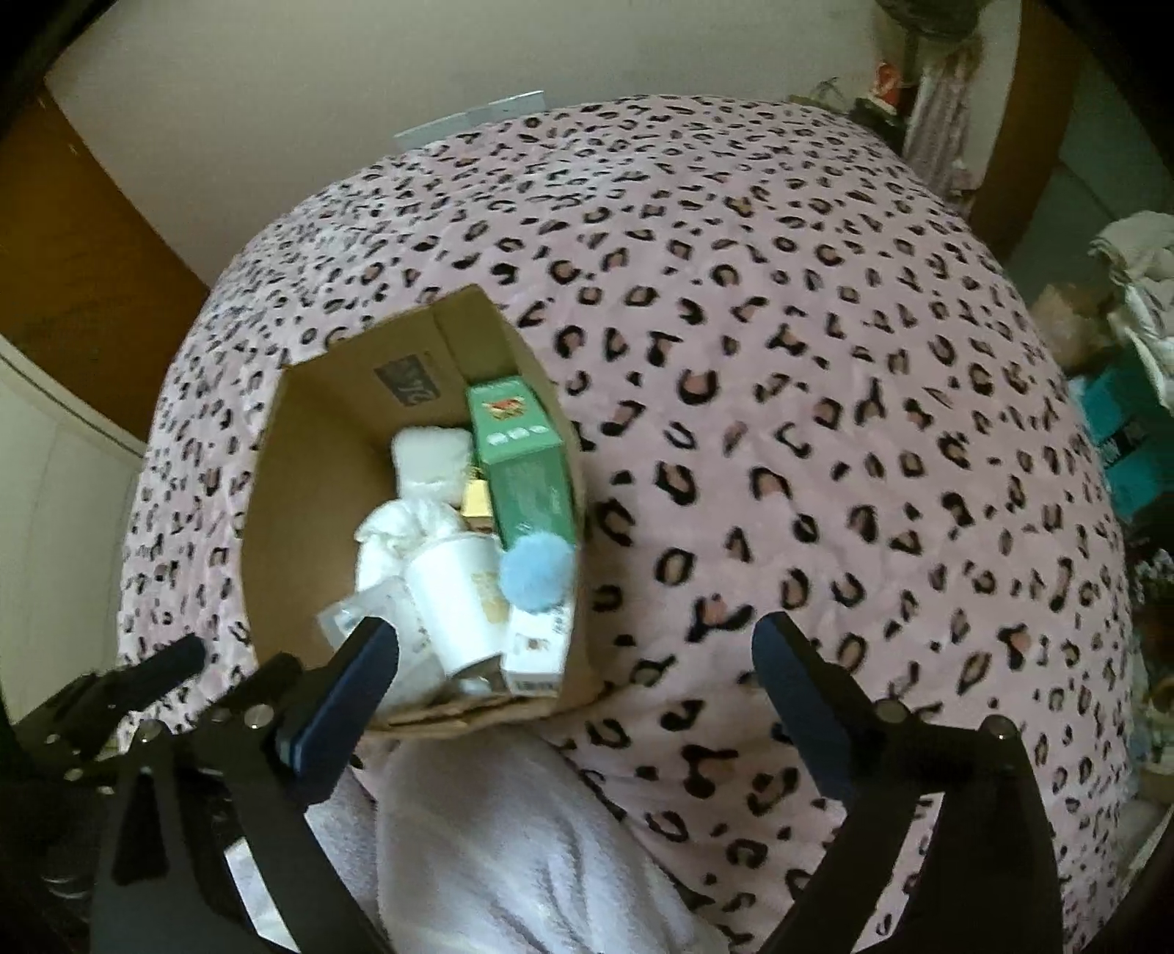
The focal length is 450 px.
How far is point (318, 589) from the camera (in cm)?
24.4
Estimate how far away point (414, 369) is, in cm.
27.4
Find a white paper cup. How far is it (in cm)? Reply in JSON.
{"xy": [450, 577], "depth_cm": 25.3}
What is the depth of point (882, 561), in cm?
29.5
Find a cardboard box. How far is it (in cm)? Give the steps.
Location: (515, 439)
Edges: (482, 470), (564, 457)
Size in the image = sqrt((564 - 482)**2 + (470 - 457)**2) = 83 px
Physical size ~ 4.1 cm
Distance from the camera = focal length * physical size / size in the image = 450 * 4.1 / 83 = 22.2 cm
